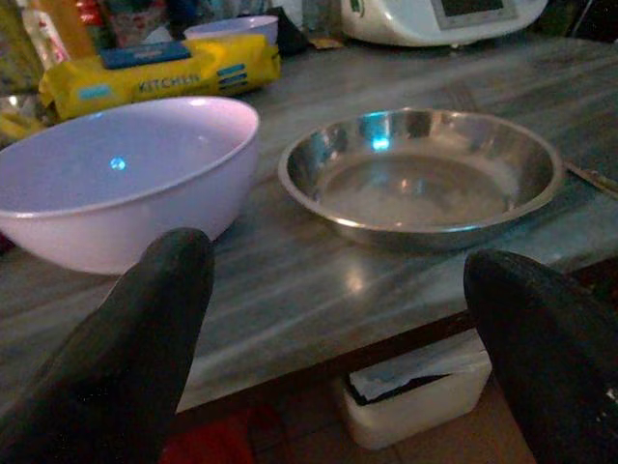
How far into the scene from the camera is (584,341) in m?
0.062

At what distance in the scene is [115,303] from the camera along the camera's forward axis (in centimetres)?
6.8

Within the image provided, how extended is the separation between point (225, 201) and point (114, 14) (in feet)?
1.596

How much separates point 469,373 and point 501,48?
1.832 ft

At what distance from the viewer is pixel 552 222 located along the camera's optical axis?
221 millimetres

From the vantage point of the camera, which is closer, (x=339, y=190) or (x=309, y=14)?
(x=339, y=190)

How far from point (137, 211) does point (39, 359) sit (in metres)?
0.090

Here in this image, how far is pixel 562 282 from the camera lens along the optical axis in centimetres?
7.5

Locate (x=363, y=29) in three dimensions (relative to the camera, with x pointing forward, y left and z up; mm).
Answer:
(576, -79, 298)

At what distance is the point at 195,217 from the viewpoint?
18.0 centimetres

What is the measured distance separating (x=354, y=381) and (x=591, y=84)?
1.756 feet

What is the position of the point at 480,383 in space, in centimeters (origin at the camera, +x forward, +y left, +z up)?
(77.4, -33.8, -30.0)

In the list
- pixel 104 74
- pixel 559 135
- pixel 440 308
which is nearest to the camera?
pixel 440 308

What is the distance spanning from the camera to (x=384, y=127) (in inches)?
11.36

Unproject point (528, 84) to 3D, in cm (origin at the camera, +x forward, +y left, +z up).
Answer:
(41.1, -23.1, 15.5)

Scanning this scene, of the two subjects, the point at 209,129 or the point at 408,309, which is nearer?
the point at 408,309

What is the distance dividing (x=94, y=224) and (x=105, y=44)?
19.56 inches

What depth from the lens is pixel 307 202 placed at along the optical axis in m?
0.206

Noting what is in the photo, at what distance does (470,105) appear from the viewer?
0.379m

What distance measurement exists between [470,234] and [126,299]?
0.162 metres

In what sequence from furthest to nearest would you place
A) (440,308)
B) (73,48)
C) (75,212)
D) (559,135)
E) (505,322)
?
1. (73,48)
2. (559,135)
3. (440,308)
4. (75,212)
5. (505,322)

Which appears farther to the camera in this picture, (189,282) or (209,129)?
(209,129)

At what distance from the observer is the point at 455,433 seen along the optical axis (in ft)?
2.753
